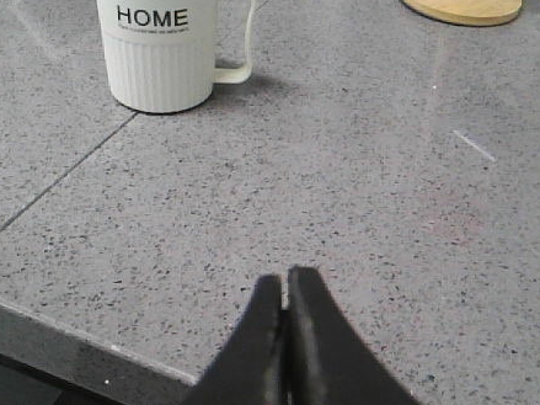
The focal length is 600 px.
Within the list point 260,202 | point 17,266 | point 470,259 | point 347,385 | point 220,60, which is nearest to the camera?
point 347,385

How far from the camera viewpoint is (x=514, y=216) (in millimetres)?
362

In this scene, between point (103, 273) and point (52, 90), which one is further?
point (52, 90)

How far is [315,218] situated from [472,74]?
23.6 centimetres

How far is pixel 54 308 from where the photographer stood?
0.292m

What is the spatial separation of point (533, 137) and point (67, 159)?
0.318m

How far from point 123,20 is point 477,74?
0.962 ft

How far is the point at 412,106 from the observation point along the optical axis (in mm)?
451

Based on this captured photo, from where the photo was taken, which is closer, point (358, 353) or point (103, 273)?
point (358, 353)

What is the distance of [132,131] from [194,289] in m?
0.145

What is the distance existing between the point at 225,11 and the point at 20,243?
32.6cm

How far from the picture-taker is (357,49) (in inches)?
20.41

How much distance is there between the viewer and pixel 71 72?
458 mm

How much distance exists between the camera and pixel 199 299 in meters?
0.300

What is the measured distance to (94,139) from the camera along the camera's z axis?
394mm

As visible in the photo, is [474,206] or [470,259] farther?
[474,206]

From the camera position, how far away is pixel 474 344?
0.291 m

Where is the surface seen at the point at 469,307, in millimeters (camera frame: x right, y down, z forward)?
(99, 52, 307)

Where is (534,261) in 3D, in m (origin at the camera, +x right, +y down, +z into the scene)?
(0.144, 0.032, 0.334)

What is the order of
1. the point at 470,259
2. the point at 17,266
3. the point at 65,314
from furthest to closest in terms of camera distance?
1. the point at 470,259
2. the point at 17,266
3. the point at 65,314

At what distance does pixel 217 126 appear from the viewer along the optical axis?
1.361ft

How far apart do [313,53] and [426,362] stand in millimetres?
304

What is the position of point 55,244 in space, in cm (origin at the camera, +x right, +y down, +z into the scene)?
(-11.2, 2.1, 32.2)
